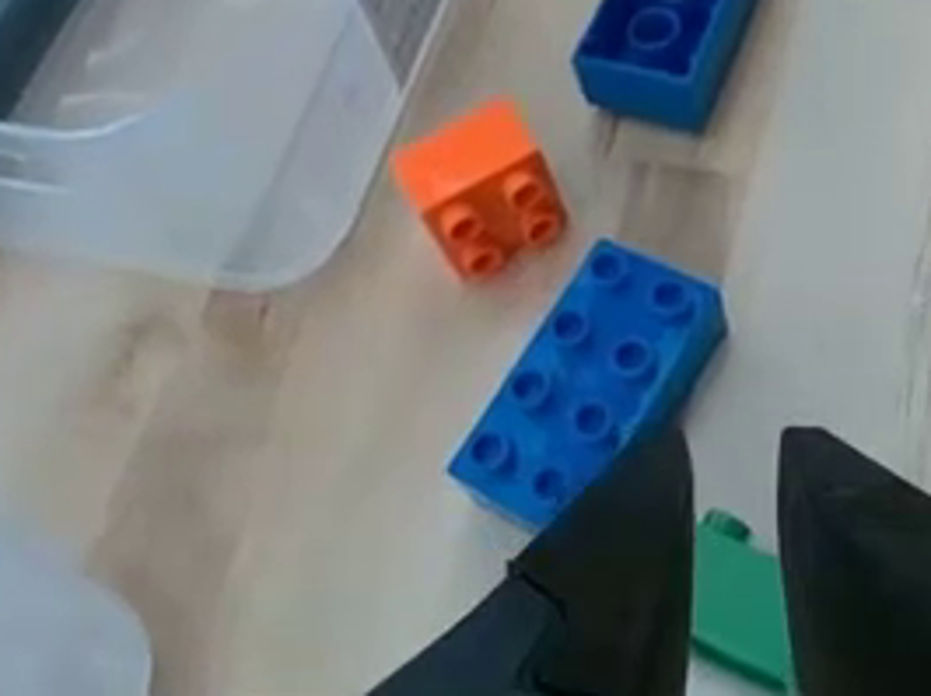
Input: Which would survive longer if the image were gradually cropped from the right: the blue block at (656, 54) or the small orange block at (477, 183)?
Output: The small orange block
Input: If you slide a sheet of paper up over the printed photo from its bottom edge, which of the green block at (740, 638) or the small orange block at (477, 183) gets hidden first?
Output: The green block
Input: Trimming a strip off just one side edge, which side, left or right, would you crop to cut out the small orange block at (477, 183) but keep the green block at (740, 638)?
Output: Left
Input: As a diptych made by cutting this image in two, which panel shows the green block at (740, 638), right or left?
Output: Right
